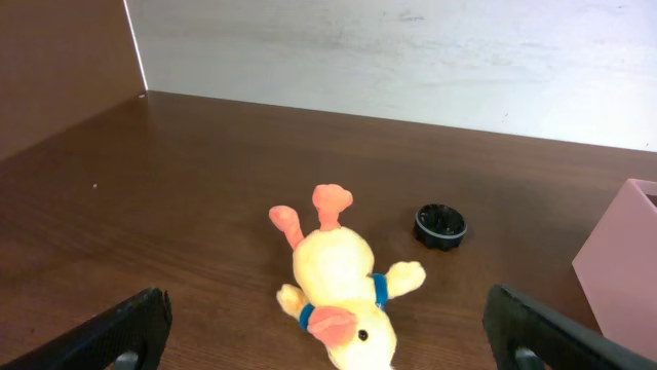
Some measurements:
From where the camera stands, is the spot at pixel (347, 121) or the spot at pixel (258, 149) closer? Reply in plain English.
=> Comparing the spot at pixel (347, 121) with the spot at pixel (258, 149), the nearer to the camera is the spot at pixel (258, 149).
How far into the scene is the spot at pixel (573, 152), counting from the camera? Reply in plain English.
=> Measured from the camera, the spot at pixel (573, 152) is 527 mm away.
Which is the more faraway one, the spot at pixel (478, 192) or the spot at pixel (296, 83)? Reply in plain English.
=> Of the spot at pixel (478, 192) and the spot at pixel (296, 83), the one farther from the camera is the spot at pixel (296, 83).
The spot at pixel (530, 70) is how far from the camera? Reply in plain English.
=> The camera is separated from the spot at pixel (530, 70) by 514 mm.
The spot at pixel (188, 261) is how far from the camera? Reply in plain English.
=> Along the camera's viewing axis, the spot at pixel (188, 261) is 320 mm out.
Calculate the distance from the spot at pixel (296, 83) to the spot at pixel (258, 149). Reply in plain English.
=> In the real scene, the spot at pixel (296, 83) and the spot at pixel (258, 149) are separated by 180 mm, point to point.
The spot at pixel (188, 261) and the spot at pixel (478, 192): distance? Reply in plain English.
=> A straight line from the spot at pixel (188, 261) to the spot at pixel (478, 192) would be 352 mm long.
